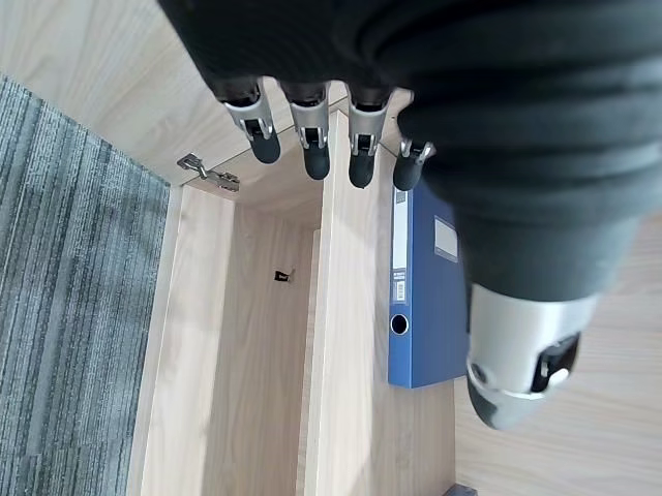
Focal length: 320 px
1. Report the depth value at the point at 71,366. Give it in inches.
about 20.5 inches
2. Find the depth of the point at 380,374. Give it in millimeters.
about 409 millimeters
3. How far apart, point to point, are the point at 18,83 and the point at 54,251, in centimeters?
about 24.7 centimeters
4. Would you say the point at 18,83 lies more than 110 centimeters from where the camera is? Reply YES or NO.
NO
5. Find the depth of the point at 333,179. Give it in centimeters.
about 37.0 centimeters
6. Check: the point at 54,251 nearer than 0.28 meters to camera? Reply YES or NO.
NO
